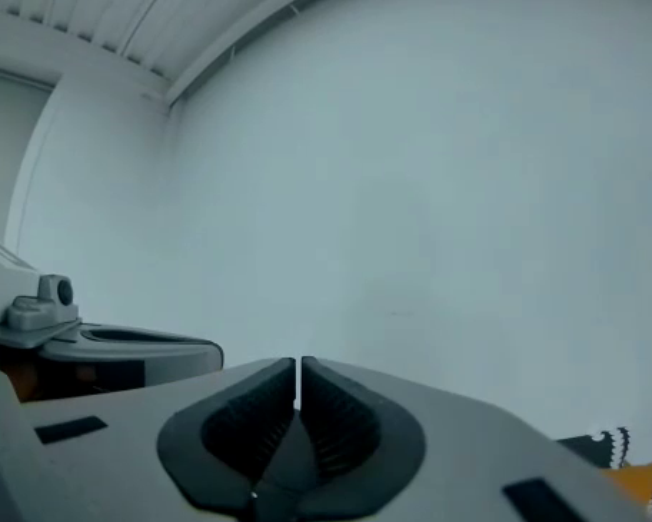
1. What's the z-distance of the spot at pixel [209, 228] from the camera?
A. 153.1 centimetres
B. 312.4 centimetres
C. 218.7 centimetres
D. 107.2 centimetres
D
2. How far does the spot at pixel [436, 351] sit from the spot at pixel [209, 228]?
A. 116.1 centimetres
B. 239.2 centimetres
A
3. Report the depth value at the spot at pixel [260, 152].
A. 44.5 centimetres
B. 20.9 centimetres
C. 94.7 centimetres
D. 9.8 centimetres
C
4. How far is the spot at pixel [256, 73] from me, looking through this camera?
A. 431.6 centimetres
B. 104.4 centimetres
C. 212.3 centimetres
B
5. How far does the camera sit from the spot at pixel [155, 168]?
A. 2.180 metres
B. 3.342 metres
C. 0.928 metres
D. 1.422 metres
D
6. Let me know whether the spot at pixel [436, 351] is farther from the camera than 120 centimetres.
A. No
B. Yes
A
